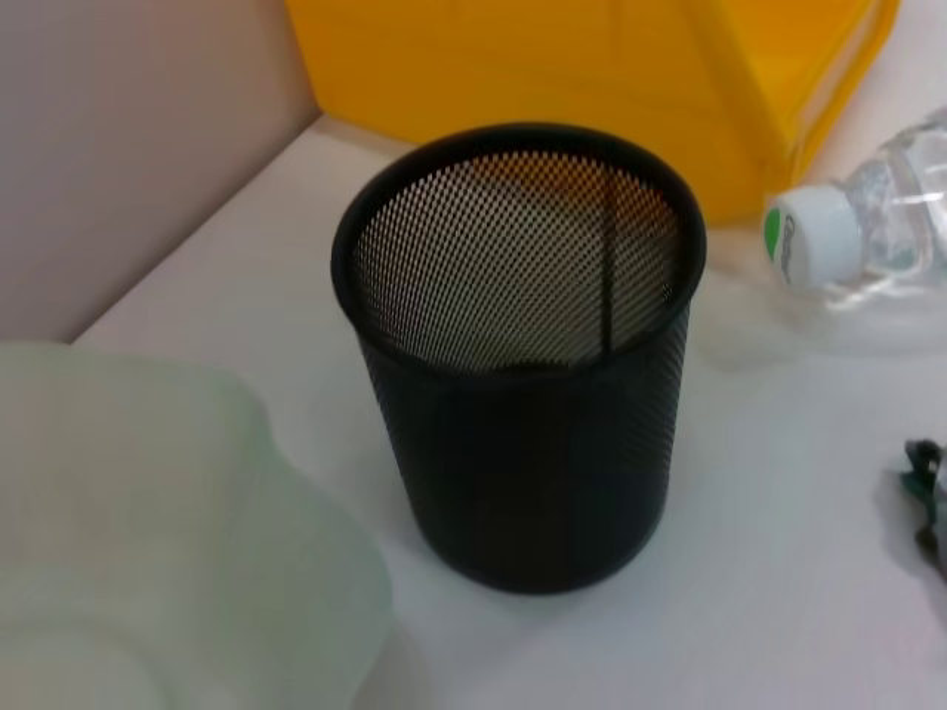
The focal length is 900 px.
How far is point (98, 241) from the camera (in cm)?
33.7
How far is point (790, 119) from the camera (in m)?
0.282
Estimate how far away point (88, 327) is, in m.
0.346
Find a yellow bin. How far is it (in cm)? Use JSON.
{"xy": [731, 88], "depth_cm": 26.9}
